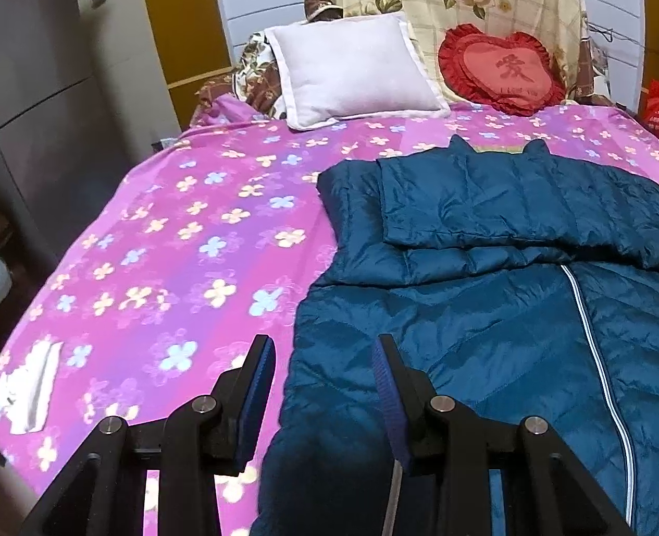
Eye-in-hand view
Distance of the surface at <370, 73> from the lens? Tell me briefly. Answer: It's 67.7 centimetres away.
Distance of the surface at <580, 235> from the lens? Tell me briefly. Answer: It's 24.8 centimetres away.
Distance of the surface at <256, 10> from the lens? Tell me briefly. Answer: It's 88.3 centimetres away.
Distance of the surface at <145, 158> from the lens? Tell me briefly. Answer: It's 143.1 centimetres away.
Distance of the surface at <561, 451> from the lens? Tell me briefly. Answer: It's 5.0 centimetres away.
